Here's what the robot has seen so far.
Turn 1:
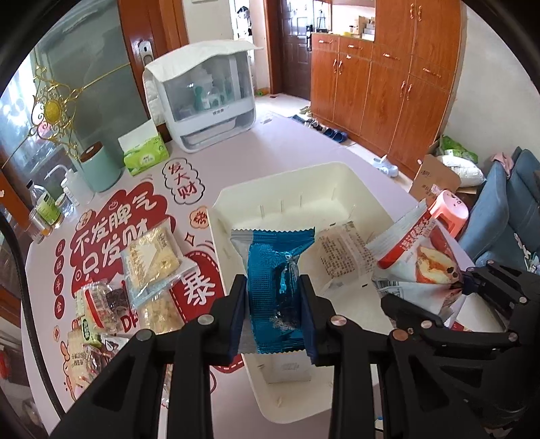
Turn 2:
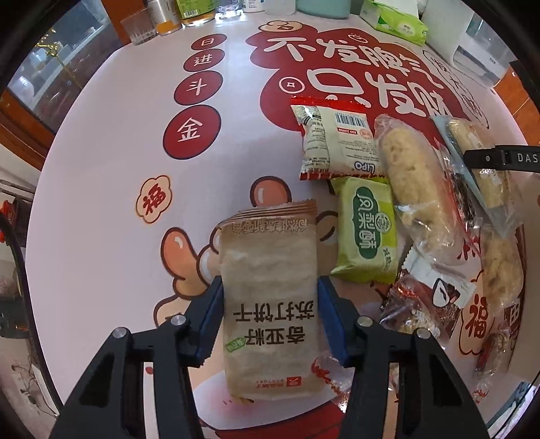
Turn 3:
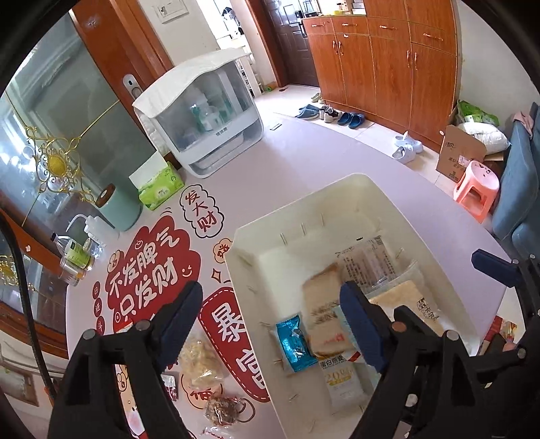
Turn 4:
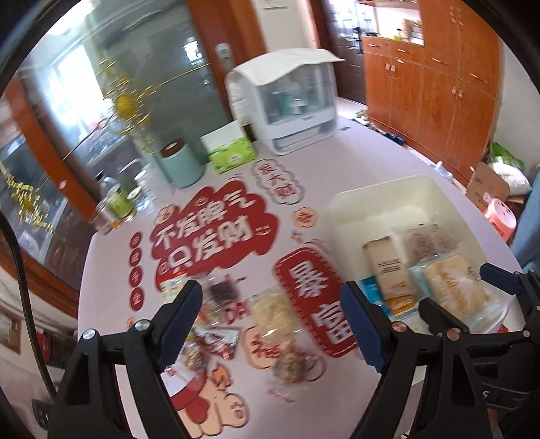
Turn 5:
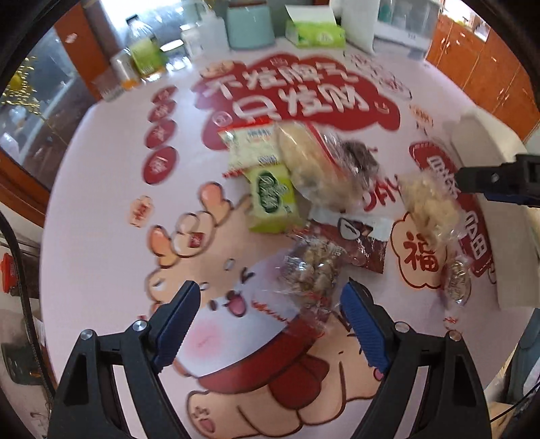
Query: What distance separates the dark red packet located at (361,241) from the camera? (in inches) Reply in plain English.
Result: The dark red packet located at (361,241) sits about 6.6 in away.
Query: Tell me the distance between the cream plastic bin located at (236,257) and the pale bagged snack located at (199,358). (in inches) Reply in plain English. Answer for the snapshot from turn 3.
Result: ~6.9 in
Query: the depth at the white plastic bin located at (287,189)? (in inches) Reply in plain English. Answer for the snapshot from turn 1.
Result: Close to 13.5 in.
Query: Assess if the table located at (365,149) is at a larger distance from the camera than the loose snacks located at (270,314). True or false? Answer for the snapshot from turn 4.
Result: true
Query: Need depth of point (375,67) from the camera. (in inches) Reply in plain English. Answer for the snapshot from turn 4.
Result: Roughly 52.6 in.
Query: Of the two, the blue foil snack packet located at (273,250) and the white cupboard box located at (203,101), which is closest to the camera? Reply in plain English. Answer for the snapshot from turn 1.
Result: The blue foil snack packet is the nearer one.
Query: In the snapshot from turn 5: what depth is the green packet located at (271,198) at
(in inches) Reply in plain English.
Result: The camera is 7.3 in from the green packet located at (271,198).
